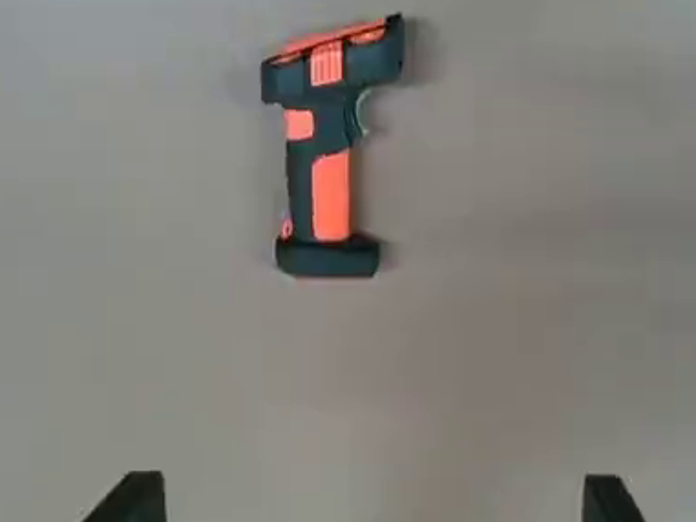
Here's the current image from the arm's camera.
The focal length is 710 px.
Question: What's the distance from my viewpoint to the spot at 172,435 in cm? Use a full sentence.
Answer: In this image, the depth of the spot at 172,435 is roughly 62.7 centimeters.

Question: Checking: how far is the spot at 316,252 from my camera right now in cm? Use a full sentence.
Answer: The spot at 316,252 has a depth from the camera of 52.9 centimeters.

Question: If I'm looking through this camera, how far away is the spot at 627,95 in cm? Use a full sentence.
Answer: The z-distance from the camera to the spot at 627,95 is 49.2 centimeters.

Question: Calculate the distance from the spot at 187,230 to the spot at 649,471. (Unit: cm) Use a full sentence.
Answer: A straight line from the spot at 187,230 to the spot at 649,471 would be 43.8 centimeters long.

